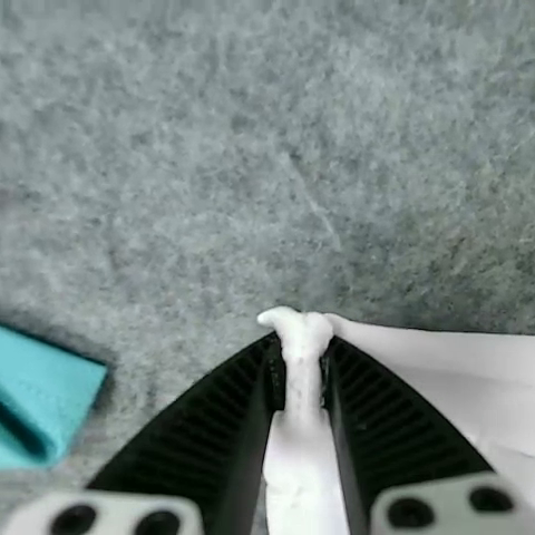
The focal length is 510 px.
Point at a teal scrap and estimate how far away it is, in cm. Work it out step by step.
Pixel: (25, 407)
Edges: (44, 341), (44, 467)
Size in the image = 467 − 341 = 126 px
True size ≈ 3.0 cm
Distance from the camera = focal length × true size / size in the image = 510 × 3.0 / 126 = 12.1 cm
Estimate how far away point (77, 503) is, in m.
0.074
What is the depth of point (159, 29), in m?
0.101
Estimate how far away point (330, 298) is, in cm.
12.2
